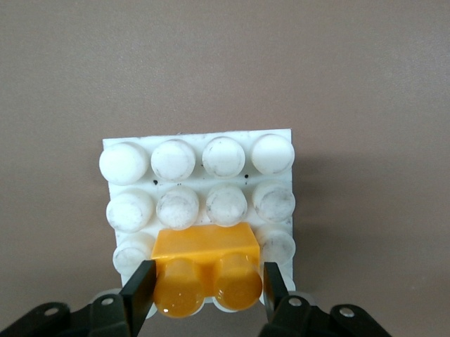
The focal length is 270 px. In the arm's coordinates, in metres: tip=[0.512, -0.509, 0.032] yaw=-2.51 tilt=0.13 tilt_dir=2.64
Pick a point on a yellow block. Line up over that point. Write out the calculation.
Yellow block: at (204, 249)
Where the gripper would land: (210, 274)
Offset right in the image ≈ -0.003 m
Offset up in the image ≈ 0.018 m
Image right, in the arm's axes = (cos(yaw), sin(yaw)) = (cos(-2.51), sin(-2.51)) = (-0.807, -0.590)
Image up, in the arm's axes = (-sin(yaw), cos(yaw)) = (0.590, -0.807)
Move = offset right × image right + offset up × image up = -0.003 × (-0.807, -0.590) + 0.018 × (0.590, -0.807) = (0.013, -0.013) m
Goal = tip + move = (0.512, -0.509) + (0.013, -0.013) = (0.525, -0.522) m
Distance to move = √(0.013² + (-0.013)²) = 0.018 m
Lined up already (within 0.02 m)? 0.018 < 0.02, so yes
